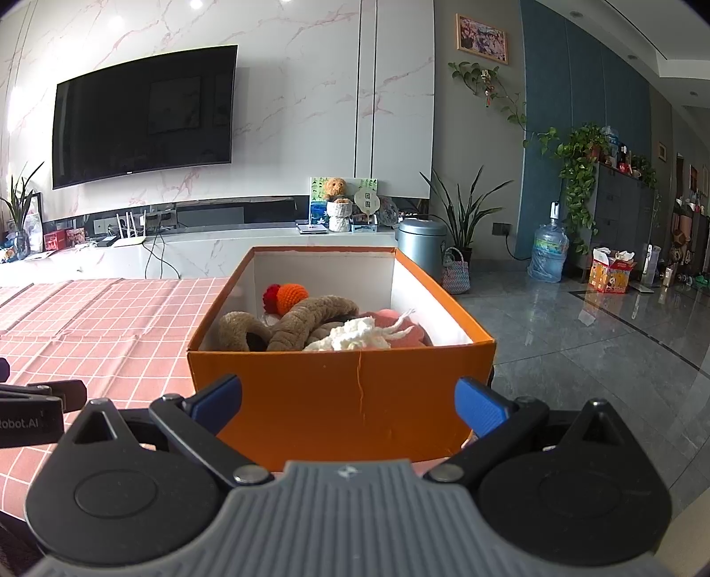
What's the extra depth of the spot at (534, 231) beyond the orange cardboard box at (342, 391), in m? -> Roughly 1.92 metres.
Compute the depth of the spot at (116, 65) in camera coordinates. (Unit: m) -> I'd estimate 1.14 metres.
Judging by depth only, is the spot at (92, 329) nearer to the viewer than the spot at (383, 124)? Answer yes or no. -> Yes
How far apart are the orange cardboard box at (342, 391) and the spot at (92, 329) in real space, point to point, in m? -> approx 0.44 metres
How long would a straight line from the spot at (566, 314) to the spot at (116, 213) be, in m? -> They're about 2.60 metres apart.
